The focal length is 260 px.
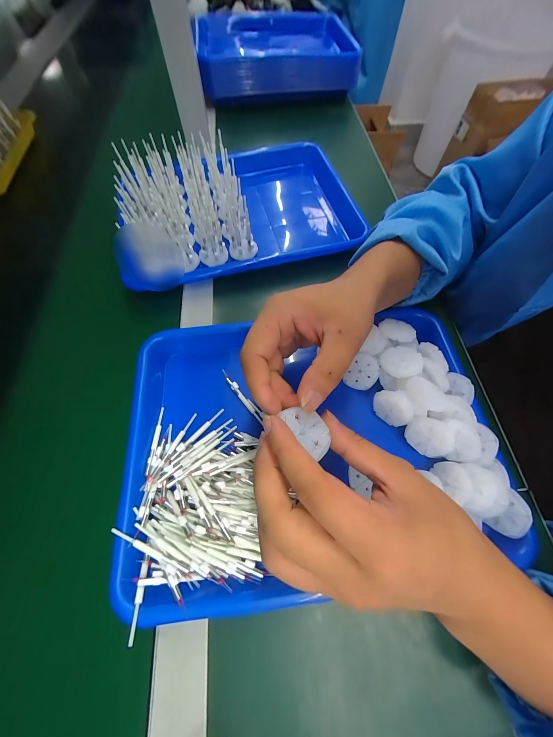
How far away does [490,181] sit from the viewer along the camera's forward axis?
25.9 centimetres

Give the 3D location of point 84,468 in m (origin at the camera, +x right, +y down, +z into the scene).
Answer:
(-0.516, 0.268, 0.704)

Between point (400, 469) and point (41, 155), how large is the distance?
33.52 inches

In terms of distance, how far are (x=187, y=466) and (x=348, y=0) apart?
64.85 inches

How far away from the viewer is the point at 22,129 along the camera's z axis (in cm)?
48.8

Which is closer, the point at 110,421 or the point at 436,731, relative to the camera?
the point at 436,731

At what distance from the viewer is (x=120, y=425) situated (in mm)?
789

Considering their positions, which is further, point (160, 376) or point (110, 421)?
point (110, 421)

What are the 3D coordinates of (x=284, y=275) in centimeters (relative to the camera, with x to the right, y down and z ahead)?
(1.1, -13.0, 36.4)

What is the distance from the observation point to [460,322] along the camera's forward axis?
0.312 meters

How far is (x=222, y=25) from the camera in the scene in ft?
1.828

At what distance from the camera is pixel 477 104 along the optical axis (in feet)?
3.812

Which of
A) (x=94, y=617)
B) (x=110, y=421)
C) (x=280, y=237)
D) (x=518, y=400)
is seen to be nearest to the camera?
(x=518, y=400)

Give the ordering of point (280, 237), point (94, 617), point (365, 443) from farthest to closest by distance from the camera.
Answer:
point (94, 617), point (280, 237), point (365, 443)

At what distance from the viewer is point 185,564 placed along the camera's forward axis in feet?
0.659

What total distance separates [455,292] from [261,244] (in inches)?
10.22

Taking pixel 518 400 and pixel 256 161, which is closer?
pixel 518 400

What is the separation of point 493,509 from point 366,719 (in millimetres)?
178

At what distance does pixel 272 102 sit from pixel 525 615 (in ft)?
2.736

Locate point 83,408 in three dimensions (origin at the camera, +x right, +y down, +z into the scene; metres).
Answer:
(-0.538, 0.111, 0.730)

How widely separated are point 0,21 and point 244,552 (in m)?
2.203

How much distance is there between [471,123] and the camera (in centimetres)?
118.8

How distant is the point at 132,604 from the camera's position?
0.189 meters
